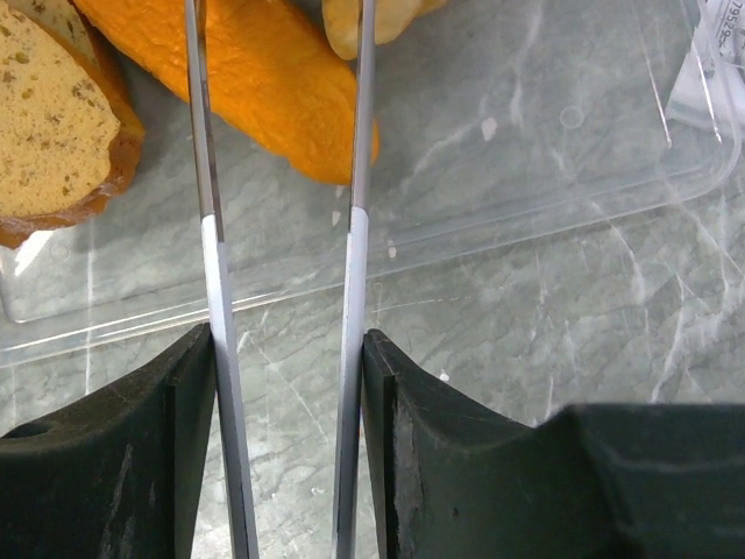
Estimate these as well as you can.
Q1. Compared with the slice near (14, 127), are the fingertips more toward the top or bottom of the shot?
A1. bottom

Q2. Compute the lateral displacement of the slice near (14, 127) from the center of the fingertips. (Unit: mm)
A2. left: 119 millimetres

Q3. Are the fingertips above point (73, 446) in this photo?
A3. yes

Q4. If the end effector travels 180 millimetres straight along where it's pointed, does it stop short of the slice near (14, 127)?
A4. no

